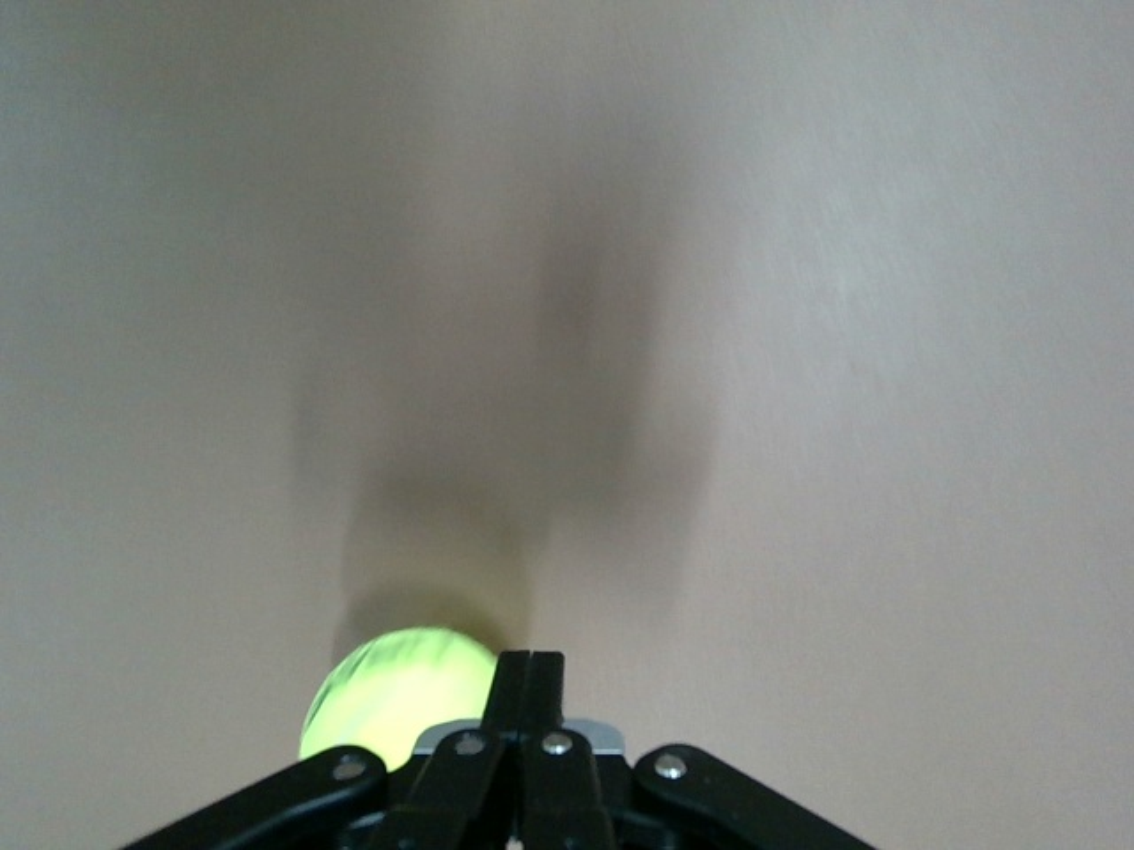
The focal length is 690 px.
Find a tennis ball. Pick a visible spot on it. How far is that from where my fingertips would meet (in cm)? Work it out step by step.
Where the fingertips would meet: pixel (529, 692), depth ≈ 16.4 cm
Tennis ball: pixel (411, 680), depth ≈ 18.4 cm
Forward = object depth - fingertip depth = 18.4 - 16.4 = 2.0 cm
Right of the fingertips ≈ -3.3 cm
Down from the fingertips ≈ 0.4 cm
Distance = sqrt(forward^2 + right^2 + down^2) = sqrt(2.0^2 + (-3.3)^2 + 0.4^2) = 3.9 cm
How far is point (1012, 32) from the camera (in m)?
0.153
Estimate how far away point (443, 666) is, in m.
0.191
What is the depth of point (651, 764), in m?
0.110
